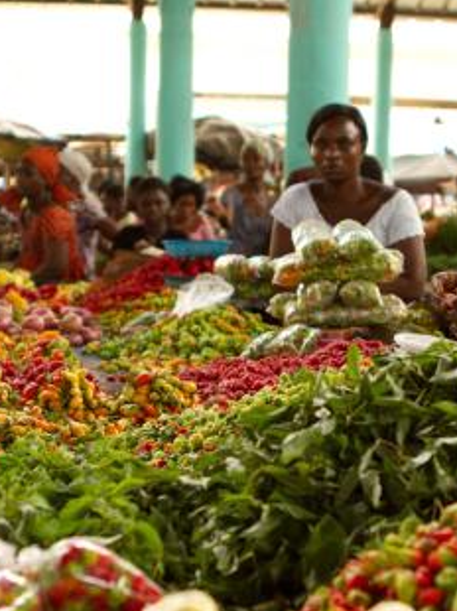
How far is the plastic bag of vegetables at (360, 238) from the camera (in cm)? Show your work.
Edge pixels: (340, 222), (366, 259)
True size ≈ 17.2 cm
Size in pixels = √((366 − 340)² + (259 − 222)²) = 45 px
Focal length ≈ 1250 px
Distance = focal length × true size / size in pixels = 1250 × 17.2 / 45 = 477.8 cm
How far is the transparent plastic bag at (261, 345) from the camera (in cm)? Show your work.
Edge pixels: (240, 355), (278, 331)
True size ≈ 16.7 cm
Size in pixels = √((278 − 240)² + (355 − 331)²) = 45 px
Distance = focal length × true size / size in pixels = 1250 × 16.7 / 45 = 463.9 cm
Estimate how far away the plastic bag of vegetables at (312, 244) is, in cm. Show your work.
Edge pixels: (312, 218), (312, 264)
True size ≈ 17.6 cm
Size in pixels = 264 − 218 = 46 px
Distance = focal length × true size / size in pixels = 1250 × 17.6 / 46 = 478.3 cm
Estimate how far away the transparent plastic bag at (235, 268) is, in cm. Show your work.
Edge pixels: (213, 270), (251, 270)
True size ≈ 18.2 cm
Size in pixels = 251 − 213 = 38 px
Distance = focal length × true size / size in pixels = 1250 × 18.2 / 38 = 598.7 cm
